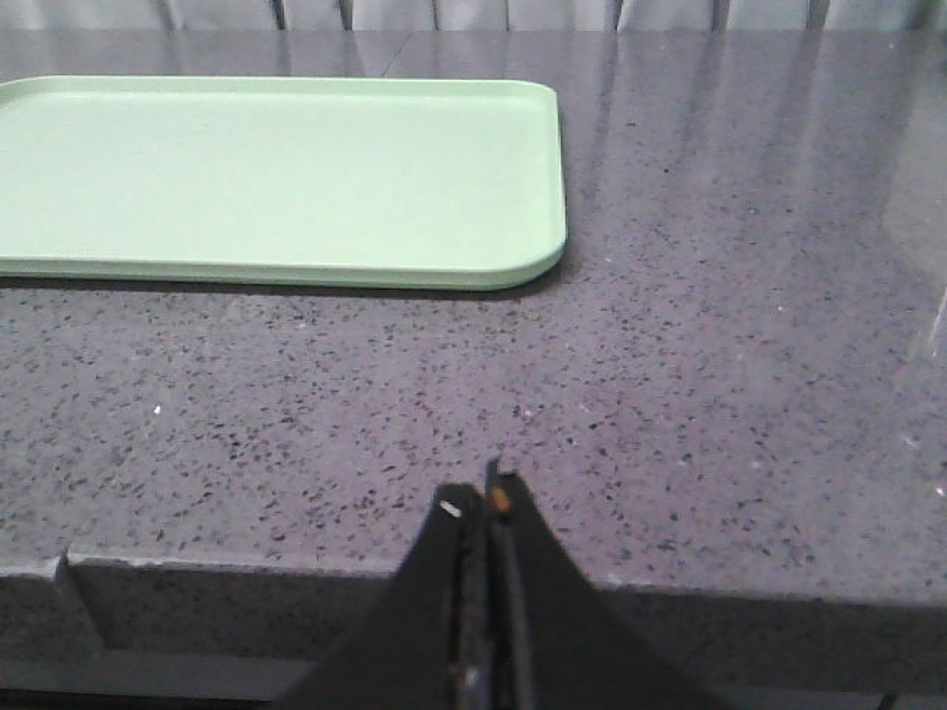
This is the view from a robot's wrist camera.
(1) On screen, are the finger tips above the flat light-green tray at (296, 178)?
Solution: No.
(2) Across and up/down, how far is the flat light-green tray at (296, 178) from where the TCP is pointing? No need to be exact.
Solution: Left by 94 mm, up by 16 mm.
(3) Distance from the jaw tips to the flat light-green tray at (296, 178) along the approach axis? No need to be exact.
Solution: About 282 mm.
